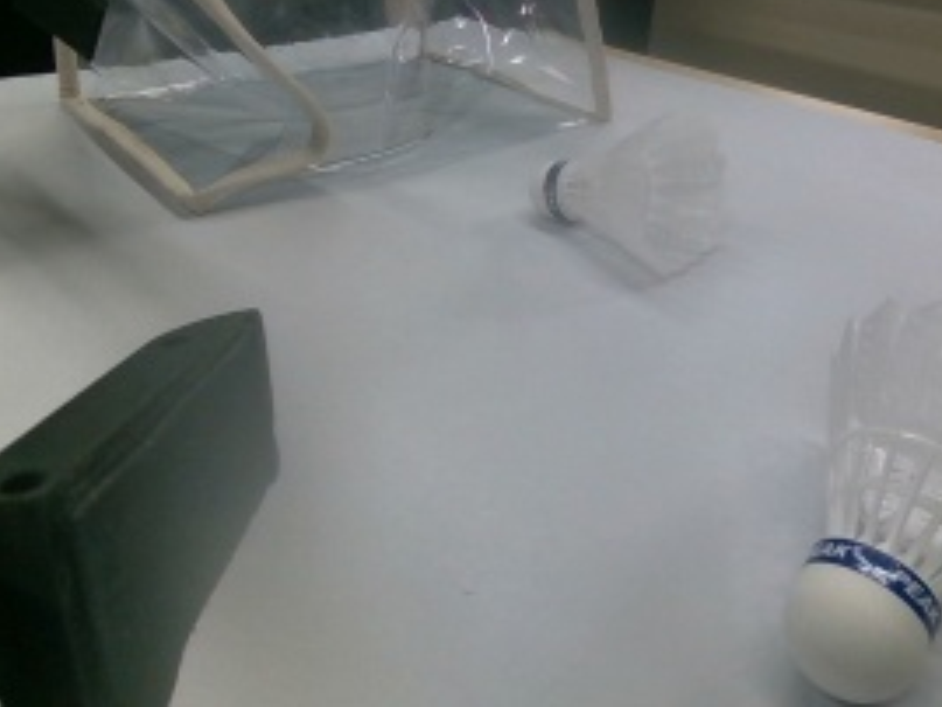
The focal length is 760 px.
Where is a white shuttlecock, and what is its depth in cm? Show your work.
Location: (639, 190)
Edges: (616, 148), (668, 274)
Size in pixels = √((668 − 616)² + (274 − 148)²) = 136 px
Physical size ≈ 5.3 cm
Depth = focal length × physical size ÷ size in pixels = 760 × 5.3 ÷ 136 = 29.6 cm
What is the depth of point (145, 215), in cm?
32.5
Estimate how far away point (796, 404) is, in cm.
22.6
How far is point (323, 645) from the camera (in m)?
0.152
